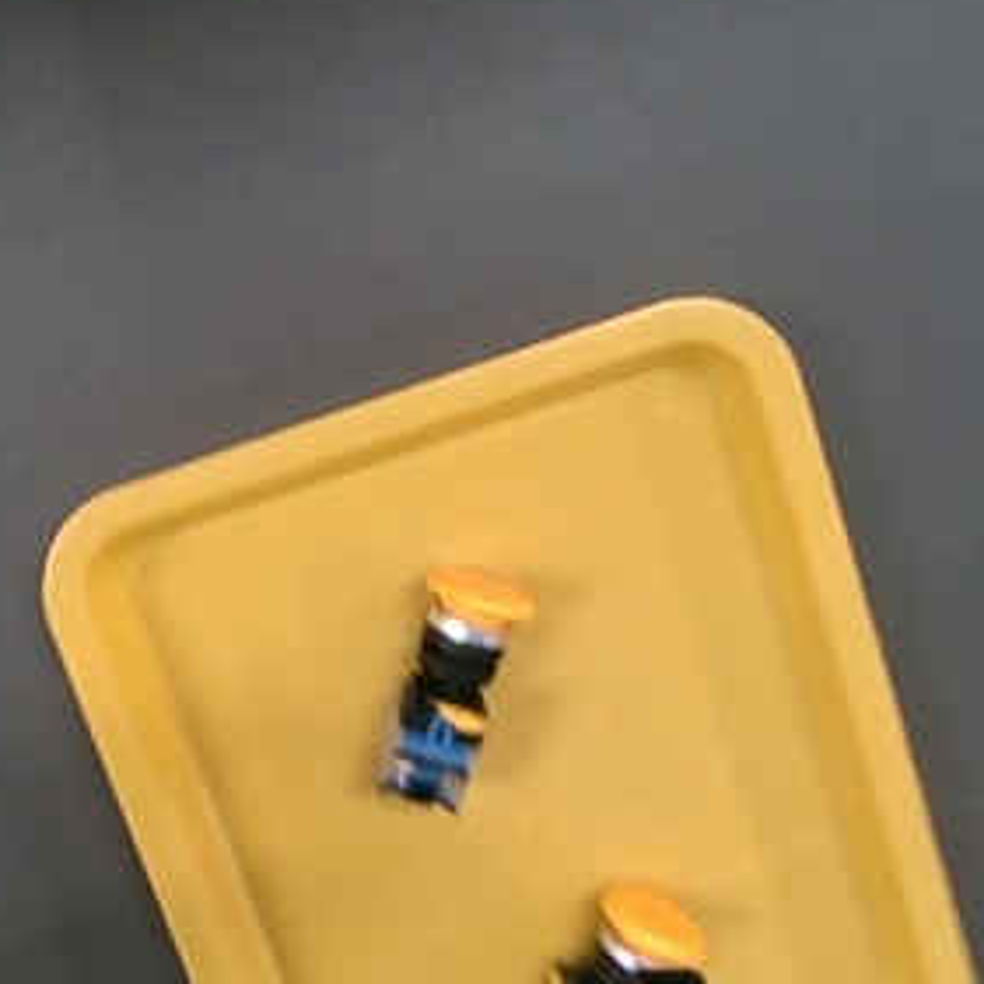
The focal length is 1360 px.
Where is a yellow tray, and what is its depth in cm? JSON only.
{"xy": [695, 730], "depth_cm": 49.7}
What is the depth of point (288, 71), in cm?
46.5
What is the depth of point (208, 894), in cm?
49.2
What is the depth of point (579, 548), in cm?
48.7
